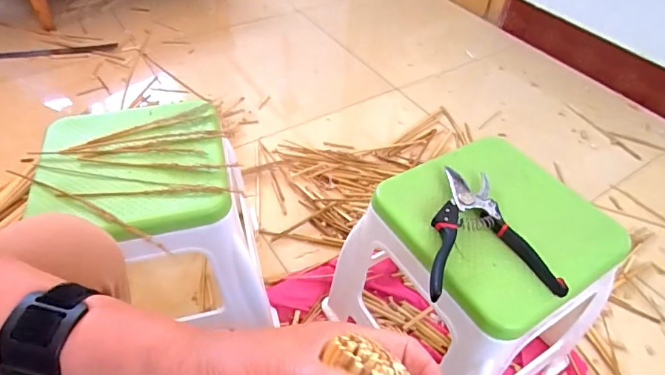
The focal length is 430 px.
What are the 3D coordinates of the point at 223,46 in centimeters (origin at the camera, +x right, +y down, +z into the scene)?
(-36.1, -46.7, 143.0)

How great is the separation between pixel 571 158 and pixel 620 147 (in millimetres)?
148

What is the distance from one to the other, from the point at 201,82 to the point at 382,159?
73.7 cm

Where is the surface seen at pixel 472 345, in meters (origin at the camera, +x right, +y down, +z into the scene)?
(0.152, 0.172, 0.469)

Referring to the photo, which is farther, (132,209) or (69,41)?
(69,41)

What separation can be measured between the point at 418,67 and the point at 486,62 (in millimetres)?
255

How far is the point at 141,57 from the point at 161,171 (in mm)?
937

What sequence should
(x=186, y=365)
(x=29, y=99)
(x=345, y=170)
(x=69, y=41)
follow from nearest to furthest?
(x=186, y=365) → (x=345, y=170) → (x=29, y=99) → (x=69, y=41)

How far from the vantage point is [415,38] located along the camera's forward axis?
1.50m

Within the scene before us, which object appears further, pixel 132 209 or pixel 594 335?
pixel 594 335

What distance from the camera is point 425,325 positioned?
0.77 meters

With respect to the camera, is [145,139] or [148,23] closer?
[145,139]

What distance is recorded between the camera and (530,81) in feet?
4.46

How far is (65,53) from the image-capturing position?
135.2 centimetres

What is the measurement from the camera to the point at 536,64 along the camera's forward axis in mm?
1411

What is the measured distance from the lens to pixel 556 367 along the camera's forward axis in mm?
719

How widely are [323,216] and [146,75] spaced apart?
2.499 feet

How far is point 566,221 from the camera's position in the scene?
1.754 feet

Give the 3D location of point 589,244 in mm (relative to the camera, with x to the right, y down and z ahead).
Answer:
(301, 67, 508)

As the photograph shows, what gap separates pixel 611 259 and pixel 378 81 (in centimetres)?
94.7

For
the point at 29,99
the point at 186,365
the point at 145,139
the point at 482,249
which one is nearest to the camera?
the point at 186,365

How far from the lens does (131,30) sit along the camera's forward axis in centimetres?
149.2

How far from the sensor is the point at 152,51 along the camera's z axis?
4.835 feet
